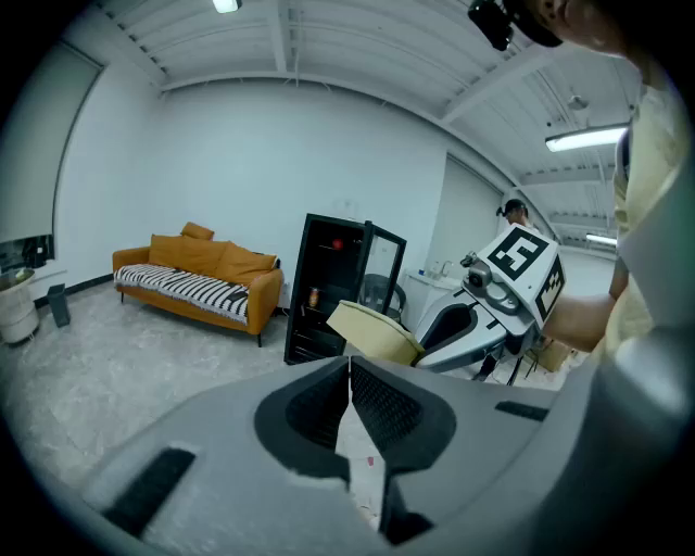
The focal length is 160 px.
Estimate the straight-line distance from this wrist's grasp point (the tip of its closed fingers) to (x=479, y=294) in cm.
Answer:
15.5

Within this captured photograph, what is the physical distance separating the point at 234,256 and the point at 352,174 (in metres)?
1.428

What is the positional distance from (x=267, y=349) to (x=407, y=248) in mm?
1744

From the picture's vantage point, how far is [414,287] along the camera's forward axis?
1648 mm

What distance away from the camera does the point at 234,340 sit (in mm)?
1129

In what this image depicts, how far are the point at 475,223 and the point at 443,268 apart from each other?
1.022 metres

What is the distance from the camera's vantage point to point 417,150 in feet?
5.212

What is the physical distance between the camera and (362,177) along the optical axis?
1.567m

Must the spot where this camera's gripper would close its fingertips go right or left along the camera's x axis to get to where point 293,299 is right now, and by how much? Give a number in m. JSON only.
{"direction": "left", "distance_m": 0.342}

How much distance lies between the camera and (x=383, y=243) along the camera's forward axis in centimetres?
94.0

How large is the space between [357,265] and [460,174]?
2408 millimetres

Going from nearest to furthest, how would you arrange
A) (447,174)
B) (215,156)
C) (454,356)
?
(454,356)
(215,156)
(447,174)

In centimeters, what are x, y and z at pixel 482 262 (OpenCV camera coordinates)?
(15.4, -1.7, 15.6)

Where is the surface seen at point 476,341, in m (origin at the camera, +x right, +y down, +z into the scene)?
(0.126, 0.063, 0.130)

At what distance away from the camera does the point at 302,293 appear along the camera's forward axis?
3.410 ft

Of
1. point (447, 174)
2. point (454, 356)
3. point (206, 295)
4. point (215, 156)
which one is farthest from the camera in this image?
point (447, 174)

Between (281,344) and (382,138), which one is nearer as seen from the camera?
(281,344)

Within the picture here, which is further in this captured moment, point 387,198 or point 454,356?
point 387,198

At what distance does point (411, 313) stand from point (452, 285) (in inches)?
21.81

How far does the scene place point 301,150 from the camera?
1.399 meters

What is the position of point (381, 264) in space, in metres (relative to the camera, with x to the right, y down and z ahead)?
(0.210, -0.080, 0.999)

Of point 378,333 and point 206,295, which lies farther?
point 206,295

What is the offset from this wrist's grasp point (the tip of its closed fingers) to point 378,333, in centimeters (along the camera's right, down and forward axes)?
(2.3, 0.4, 5.0)

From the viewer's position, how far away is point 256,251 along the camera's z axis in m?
1.549

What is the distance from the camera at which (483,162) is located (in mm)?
1746

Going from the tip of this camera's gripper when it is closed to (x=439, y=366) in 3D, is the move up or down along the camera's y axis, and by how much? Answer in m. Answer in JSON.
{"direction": "down", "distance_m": 0.036}

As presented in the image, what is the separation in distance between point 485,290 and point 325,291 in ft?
3.608
